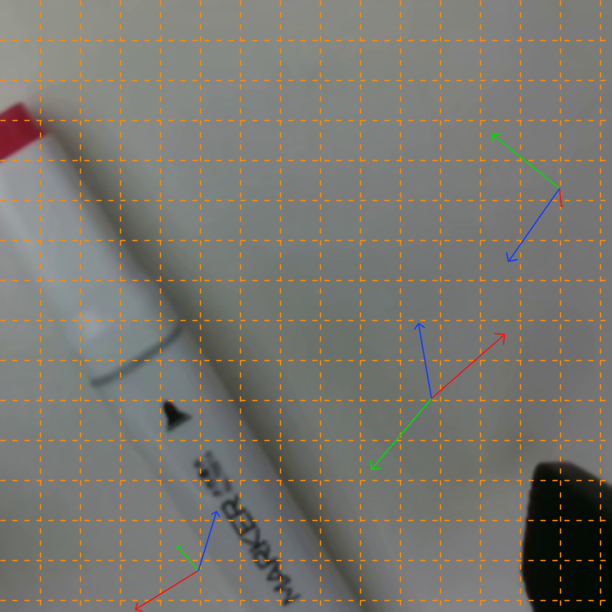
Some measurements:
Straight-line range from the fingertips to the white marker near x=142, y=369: 29 millimetres.
